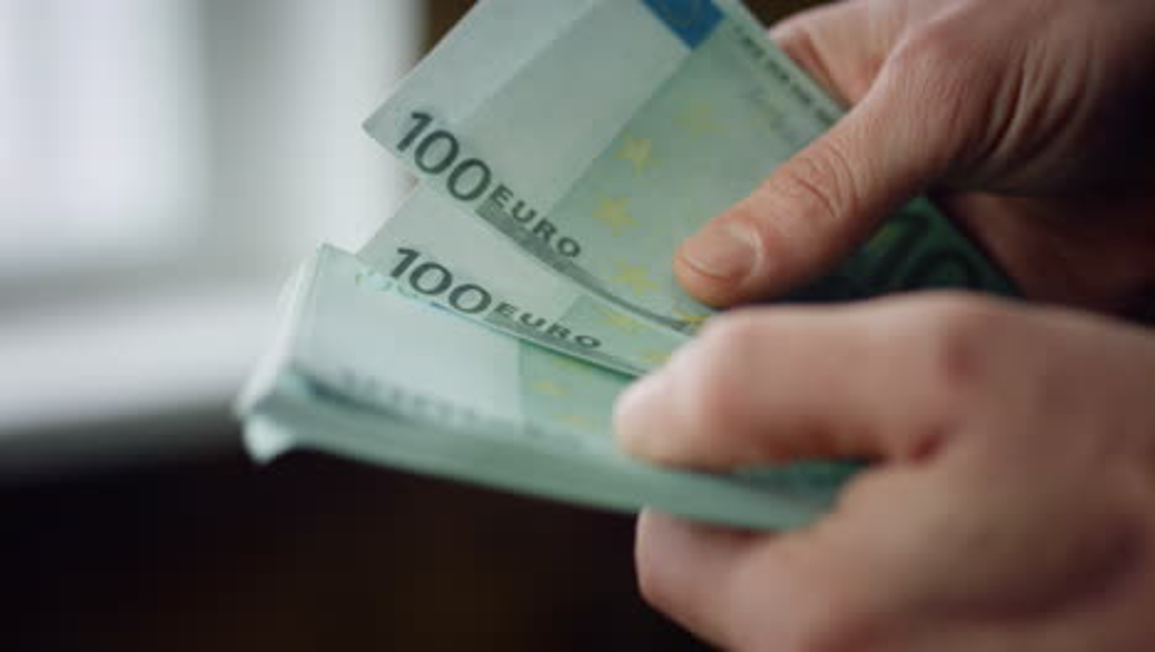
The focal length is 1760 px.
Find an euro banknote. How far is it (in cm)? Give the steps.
Position in the image: (477, 406)
Opposite edges: (275, 342), (818, 514)
Span in pixels = sqrt((818 - 275)**2 + (514 - 342)**2) = 570 px
Real span ~ 9.8 cm
Distance = focal length * real span / span in pixels = 1760 * 9.8 / 570 = 30.3 cm
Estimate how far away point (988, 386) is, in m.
0.272
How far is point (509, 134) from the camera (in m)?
0.428
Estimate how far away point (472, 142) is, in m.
0.421
